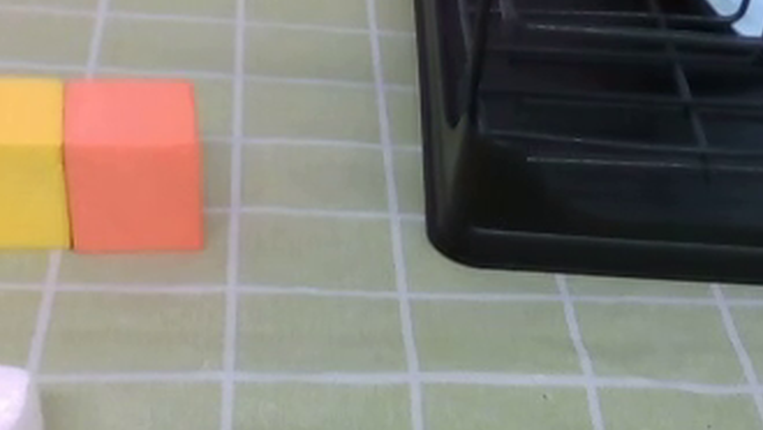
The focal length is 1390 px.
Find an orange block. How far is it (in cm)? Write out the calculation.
Location: (132, 144)
Opposite edges: (134, 82), (134, 250)
Size in pixels = 250 - 82 = 168 px
Physical size: about 5.0 cm
Depth = focal length * physical size / size in pixels = 1390 * 5.0 / 168 = 41.4 cm
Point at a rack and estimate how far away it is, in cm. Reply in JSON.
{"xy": [620, 135], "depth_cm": 45.8}
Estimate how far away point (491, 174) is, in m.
0.426
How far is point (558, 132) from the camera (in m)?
0.452
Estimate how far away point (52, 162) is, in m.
0.397
